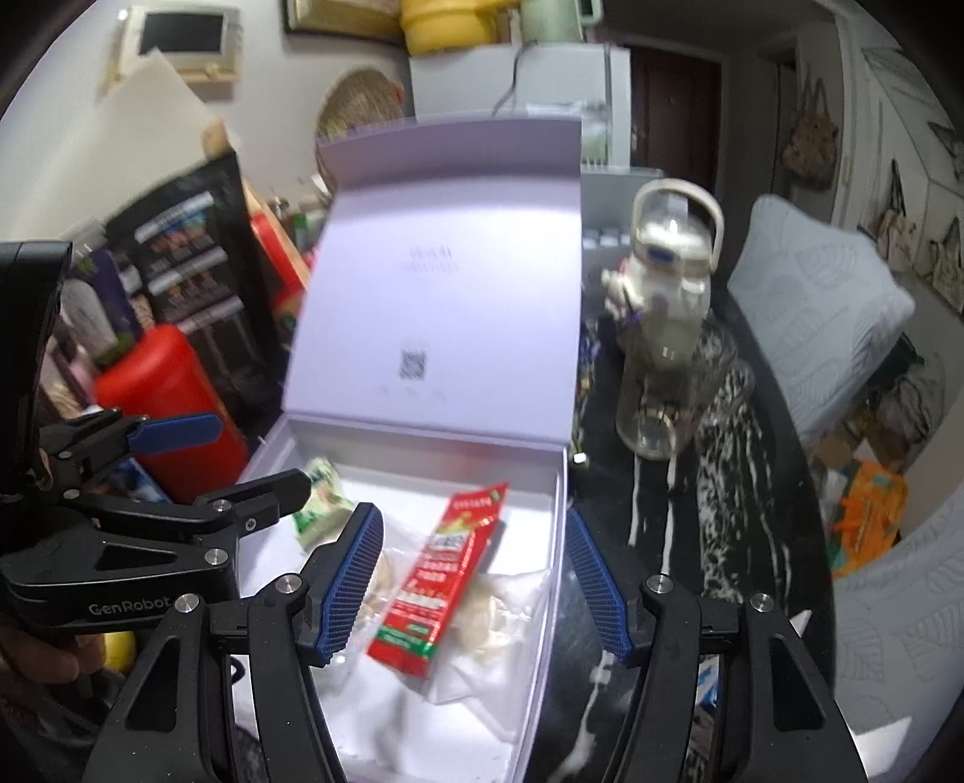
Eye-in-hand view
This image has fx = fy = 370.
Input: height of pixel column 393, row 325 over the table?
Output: It's 0.106 m up.
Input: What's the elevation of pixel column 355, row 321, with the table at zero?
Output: Its height is 0.108 m.
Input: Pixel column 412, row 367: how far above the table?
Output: Its height is 0.087 m.
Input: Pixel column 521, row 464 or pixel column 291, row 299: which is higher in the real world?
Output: Pixel column 291, row 299 is higher.
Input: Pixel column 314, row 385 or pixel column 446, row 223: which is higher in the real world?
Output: It's pixel column 446, row 223.
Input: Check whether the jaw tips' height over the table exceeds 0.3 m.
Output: No.
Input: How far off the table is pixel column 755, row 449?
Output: Its height is 0.000 m.
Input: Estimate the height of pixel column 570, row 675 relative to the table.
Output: Its height is 0.000 m.
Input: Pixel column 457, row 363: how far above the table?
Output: It's 0.090 m up.
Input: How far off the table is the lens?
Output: The camera is at 0.240 m.
